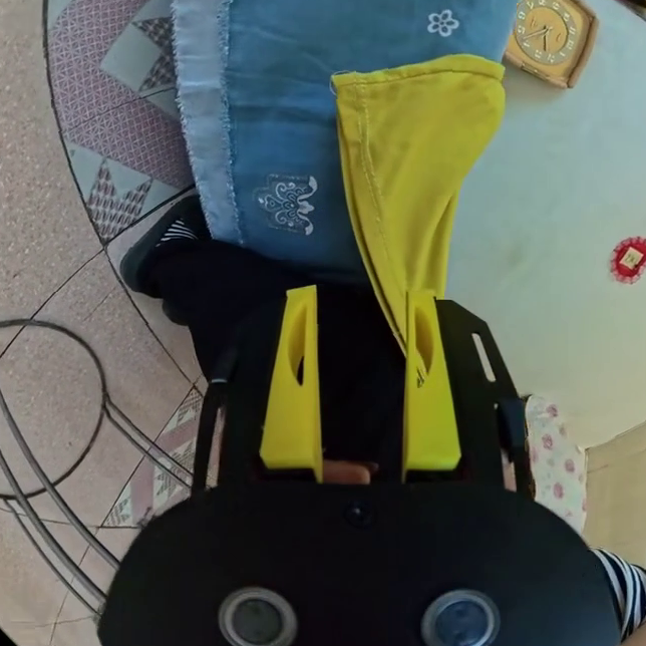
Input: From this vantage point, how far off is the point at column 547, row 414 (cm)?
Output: ~219 centimetres
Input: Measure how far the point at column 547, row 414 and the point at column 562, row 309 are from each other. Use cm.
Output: ~136 centimetres
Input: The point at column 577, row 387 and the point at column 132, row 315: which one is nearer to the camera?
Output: The point at column 132, row 315
